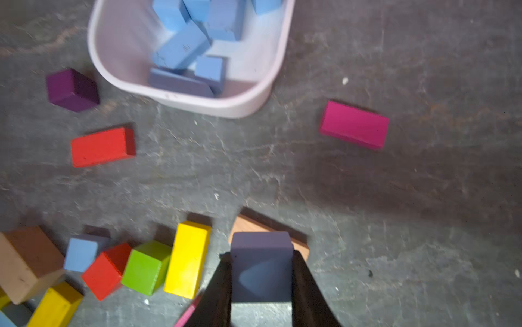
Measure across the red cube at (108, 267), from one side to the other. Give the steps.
Actual size ≈ 2.9 cm
Edge pixels: (97, 257), (121, 279)
Size in the image = √((121 - 97)² + (279 - 257)²) = 33 px
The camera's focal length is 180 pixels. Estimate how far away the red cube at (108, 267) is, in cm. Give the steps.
Distance = focal length · actual size / size in the image = 180 · 2.9 / 33 = 15.8 cm
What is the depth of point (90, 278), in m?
0.17
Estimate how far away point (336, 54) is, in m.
0.20
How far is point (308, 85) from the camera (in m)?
0.20
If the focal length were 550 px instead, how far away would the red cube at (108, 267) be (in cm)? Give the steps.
Distance = focal length · actual size / size in the image = 550 · 2.9 / 33 = 48.3 cm
